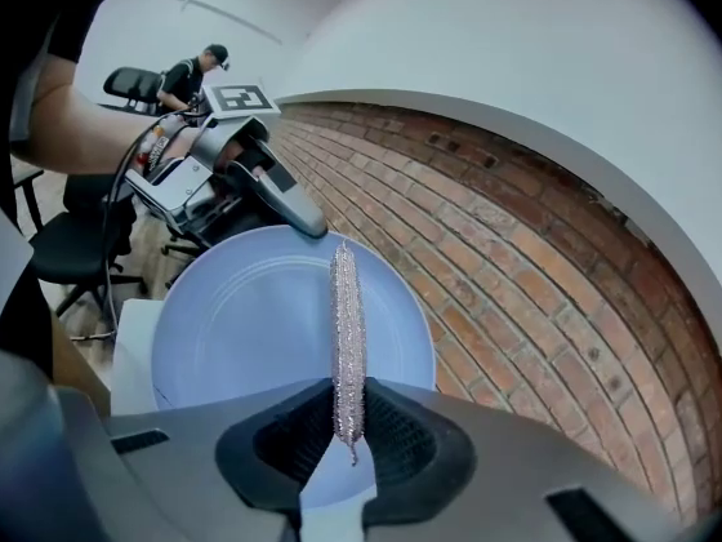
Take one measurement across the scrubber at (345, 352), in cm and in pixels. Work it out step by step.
True size ≈ 1.8 cm
Edge pixels: (332, 353), (364, 352)
Size in the image = √((364 − 332)² + (353 − 352)²) = 32 px
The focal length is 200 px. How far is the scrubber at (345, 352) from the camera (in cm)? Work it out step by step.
Depth = focal length × true size ÷ size in the image = 200 × 1.8 ÷ 32 = 11.2 cm
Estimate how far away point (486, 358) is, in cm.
35.4
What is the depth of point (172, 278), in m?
1.139
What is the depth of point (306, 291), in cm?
18.1
